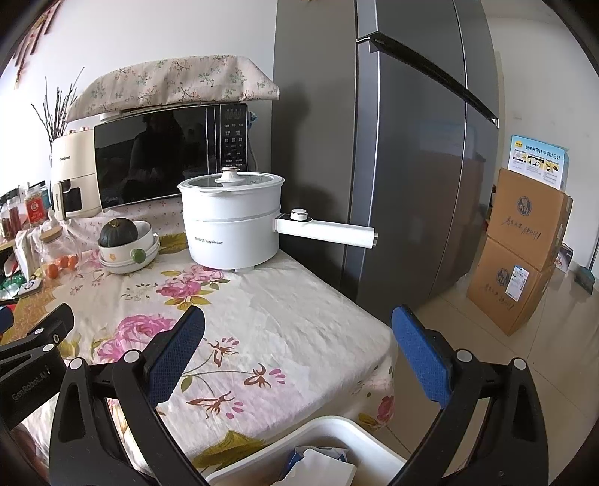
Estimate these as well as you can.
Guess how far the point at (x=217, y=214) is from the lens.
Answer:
39.9 cm
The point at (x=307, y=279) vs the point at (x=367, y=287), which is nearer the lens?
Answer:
the point at (x=307, y=279)
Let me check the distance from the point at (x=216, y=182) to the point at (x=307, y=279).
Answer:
27.9 cm
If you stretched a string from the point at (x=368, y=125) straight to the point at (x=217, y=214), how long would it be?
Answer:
34.1 cm
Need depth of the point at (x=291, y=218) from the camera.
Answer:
46.5 cm
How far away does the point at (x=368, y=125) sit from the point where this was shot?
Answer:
40.3 cm
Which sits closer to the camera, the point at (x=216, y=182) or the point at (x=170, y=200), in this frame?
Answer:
the point at (x=216, y=182)
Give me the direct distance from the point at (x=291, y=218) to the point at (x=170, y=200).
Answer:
38.4 cm
